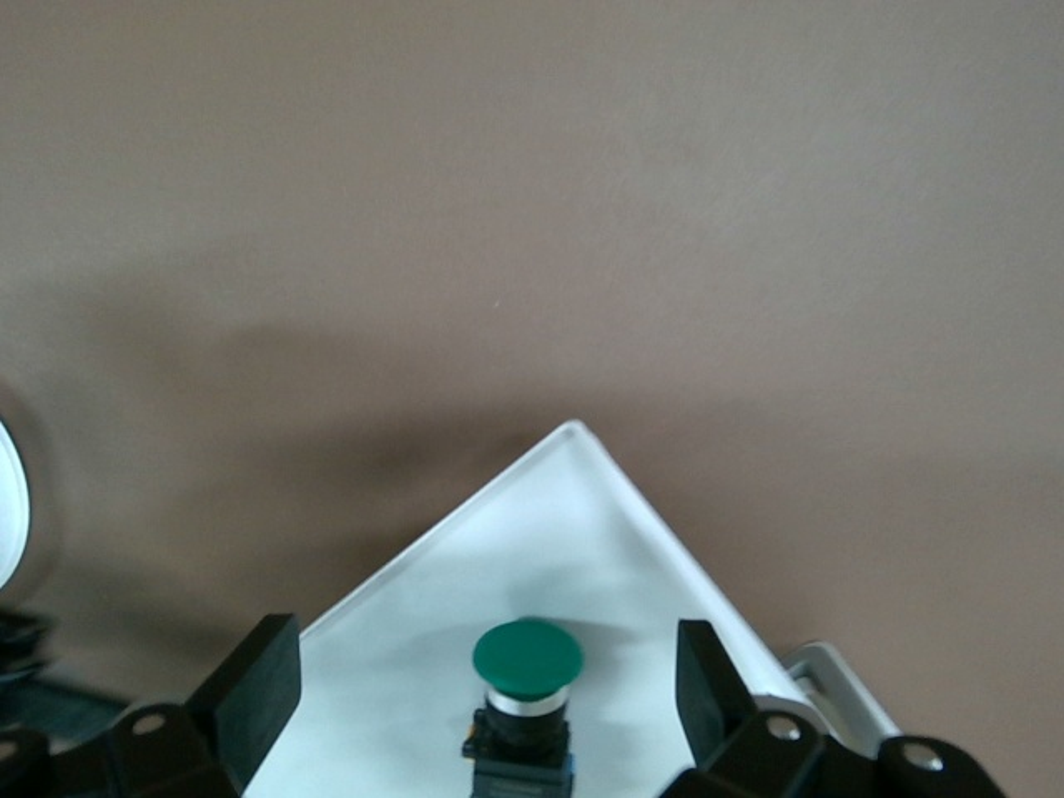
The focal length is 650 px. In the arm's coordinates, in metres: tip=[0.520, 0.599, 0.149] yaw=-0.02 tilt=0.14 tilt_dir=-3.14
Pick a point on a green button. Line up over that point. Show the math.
Green button: pixel (526, 657)
Spot straight below the gripper: (531, 544)
Offset right in the picture: about 0.000 m
Offset up in the picture: about -0.037 m
Picture right, in the arm's axes = (cos(yaw), sin(yaw)) = (cos(-0.02), sin(-0.02)) = (1.000, -0.020)
Picture up, in the arm's axes = (-sin(yaw), cos(yaw)) = (0.020, 1.000)
Move = offset right * picture right + offset up * picture up = 0.000 * (1.000, -0.020) + (-0.037) * (0.020, 1.000) = (-0.001, -0.037) m
New position = tip + move = (0.520, 0.599) + (-0.001, -0.037) = (0.519, 0.562) m
Distance to move = sqrt((-0.001)^2 + (-0.037)^2) = 0.037 m
Lined up to begin with (within 0.02 m)? 0.037 >= 0.02, so no
